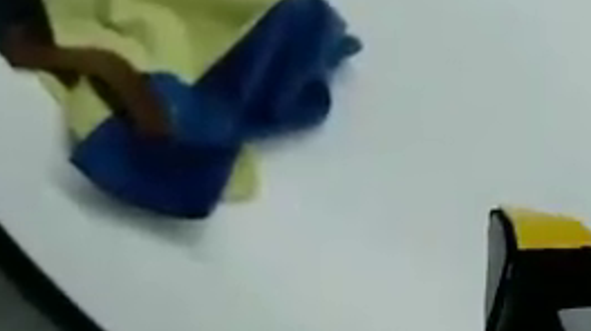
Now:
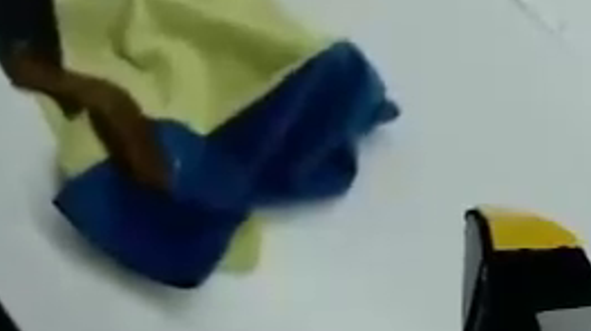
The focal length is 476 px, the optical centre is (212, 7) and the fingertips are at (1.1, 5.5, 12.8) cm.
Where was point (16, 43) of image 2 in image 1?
[10, 30]
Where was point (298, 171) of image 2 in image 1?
[279, 104]
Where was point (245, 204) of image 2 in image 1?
[237, 138]
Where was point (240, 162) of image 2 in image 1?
[228, 102]
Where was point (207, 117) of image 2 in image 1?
[191, 68]
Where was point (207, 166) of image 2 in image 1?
[199, 109]
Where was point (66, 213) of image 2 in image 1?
[82, 168]
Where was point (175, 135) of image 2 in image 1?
[168, 85]
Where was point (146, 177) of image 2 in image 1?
[148, 126]
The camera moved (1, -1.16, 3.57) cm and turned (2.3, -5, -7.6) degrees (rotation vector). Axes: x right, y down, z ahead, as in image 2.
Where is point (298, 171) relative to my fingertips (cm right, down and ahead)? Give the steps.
Same point in image 1: (279, 104)
Lens distortion: too large to triangulate
Depth by eye ~ 24.5 cm
Right of the camera ~ 4.7 cm
Down from the camera ~ 8.9 cm
From the fingertips = (right, down, depth) - fingertips = (4.7, 8.9, 24.5) - (1.1, 5.5, 12.8) = (3.6, 3.4, 11.7) cm
Between the fingers? no
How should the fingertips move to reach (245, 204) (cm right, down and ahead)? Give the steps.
Same point in image 1: (237, 138)
Lens distortion: too large to triangulate
Depth by eye ~ 23.3 cm
Right of the camera ~ 1.7 cm
Down from the camera ~ 10.3 cm
From the fingertips = (right, down, depth) - fingertips = (1.7, 10.3, 23.3) - (1.1, 5.5, 12.8) = (0.6, 4.8, 10.5) cm
Between the fingers? no
